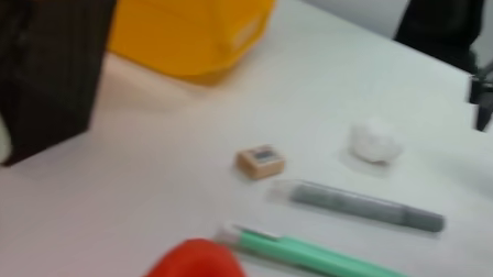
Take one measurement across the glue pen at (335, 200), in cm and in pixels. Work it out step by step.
Physical size ≈ 12.7 cm
Edge pixels: (272, 188), (445, 222)
Apparent size = √((445 − 272)² + (222 − 188)²) = 176 px
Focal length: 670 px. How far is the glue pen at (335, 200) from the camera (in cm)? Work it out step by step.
Distance from the camera = focal length × physical size ÷ apparent size = 670 × 12.7 ÷ 176 = 48.3 cm
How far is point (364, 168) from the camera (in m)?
0.54
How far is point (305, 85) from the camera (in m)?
0.64
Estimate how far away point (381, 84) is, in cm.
71.3
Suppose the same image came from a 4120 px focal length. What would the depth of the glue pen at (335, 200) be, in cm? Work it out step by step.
Distance from the camera = focal length × physical size ÷ apparent size = 4120 × 12.7 ÷ 176 = 297.3 cm
